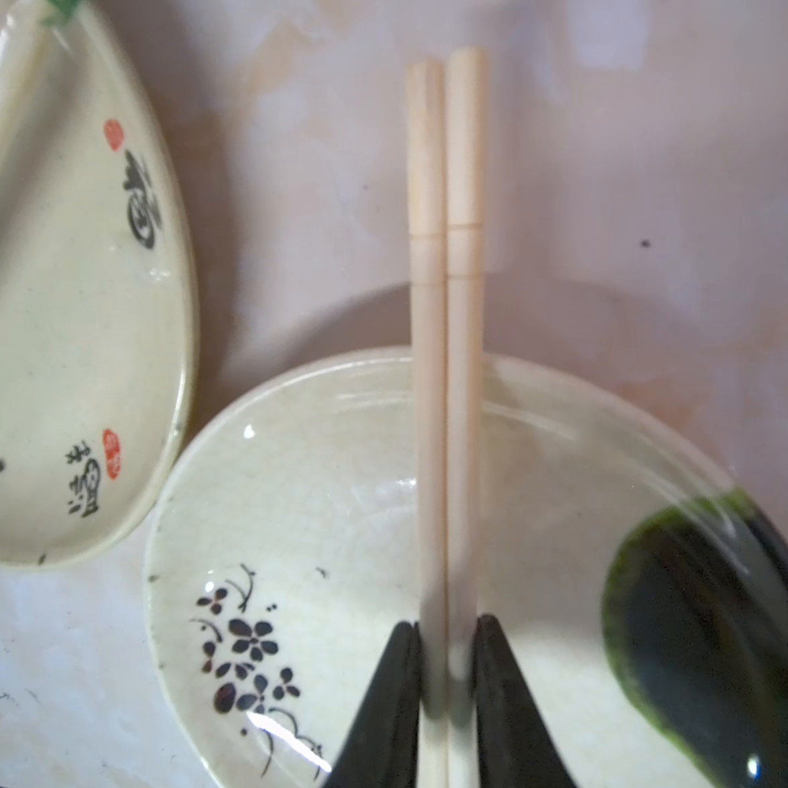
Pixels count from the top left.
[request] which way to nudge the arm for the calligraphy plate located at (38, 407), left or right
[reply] left
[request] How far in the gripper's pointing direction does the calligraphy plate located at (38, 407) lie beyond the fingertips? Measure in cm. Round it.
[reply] about 4 cm
